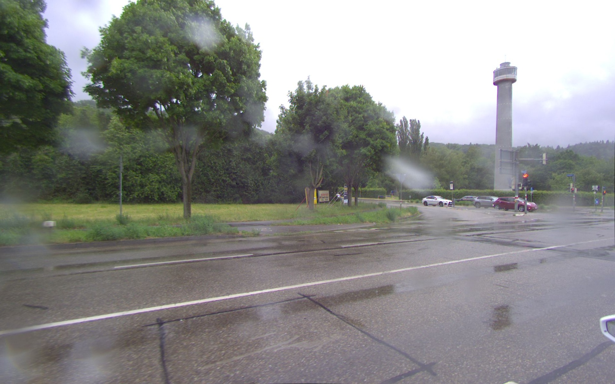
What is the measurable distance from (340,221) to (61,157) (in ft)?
121

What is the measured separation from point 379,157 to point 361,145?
2.18 metres

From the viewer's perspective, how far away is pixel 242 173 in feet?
150

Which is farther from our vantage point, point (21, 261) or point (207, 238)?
point (207, 238)

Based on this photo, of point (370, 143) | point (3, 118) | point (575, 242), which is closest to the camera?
point (575, 242)

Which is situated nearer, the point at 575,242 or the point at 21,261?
the point at 21,261

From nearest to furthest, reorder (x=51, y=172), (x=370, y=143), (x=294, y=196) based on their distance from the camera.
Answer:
(x=370, y=143)
(x=51, y=172)
(x=294, y=196)

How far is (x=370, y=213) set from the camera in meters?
19.3

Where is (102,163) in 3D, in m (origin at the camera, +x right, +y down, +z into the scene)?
(-25.63, -3.74, 39.00)

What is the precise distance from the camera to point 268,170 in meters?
50.1

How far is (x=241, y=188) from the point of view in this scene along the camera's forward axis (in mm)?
45844

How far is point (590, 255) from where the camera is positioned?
7.83 meters

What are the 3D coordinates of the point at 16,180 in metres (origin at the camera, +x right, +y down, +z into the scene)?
(-32.75, -1.54, 35.24)

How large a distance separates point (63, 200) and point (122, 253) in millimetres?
34390

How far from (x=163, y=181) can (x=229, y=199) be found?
28.5 ft

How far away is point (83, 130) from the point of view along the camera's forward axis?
1533 inches

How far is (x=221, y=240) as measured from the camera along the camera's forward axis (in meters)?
11.5

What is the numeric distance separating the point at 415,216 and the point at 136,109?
2198 centimetres

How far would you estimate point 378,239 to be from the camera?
10.3m

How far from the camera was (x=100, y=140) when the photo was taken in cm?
4087

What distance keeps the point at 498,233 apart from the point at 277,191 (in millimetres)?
39107

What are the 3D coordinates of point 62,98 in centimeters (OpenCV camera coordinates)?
(-1051, -393, 1340)

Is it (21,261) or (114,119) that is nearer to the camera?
(21,261)
